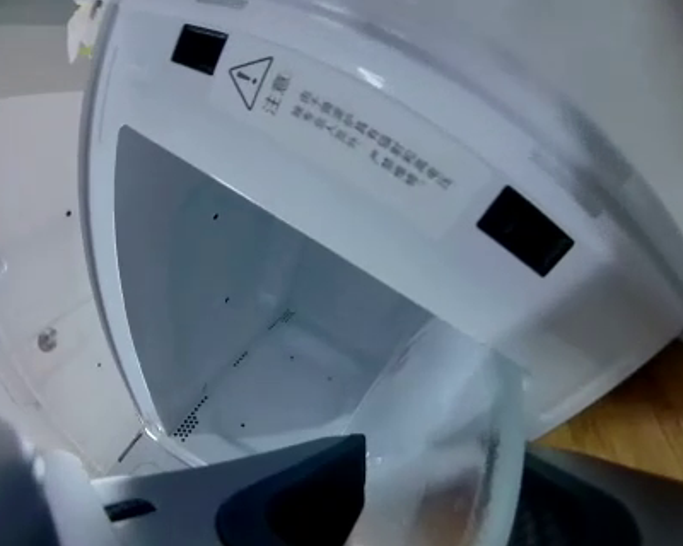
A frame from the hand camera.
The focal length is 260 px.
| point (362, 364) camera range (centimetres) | 39.0 |
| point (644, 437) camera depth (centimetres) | 3.5 |
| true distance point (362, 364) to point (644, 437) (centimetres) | 37.2 |
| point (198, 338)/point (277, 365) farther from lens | point (277, 365) |
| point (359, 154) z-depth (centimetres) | 5.6 |
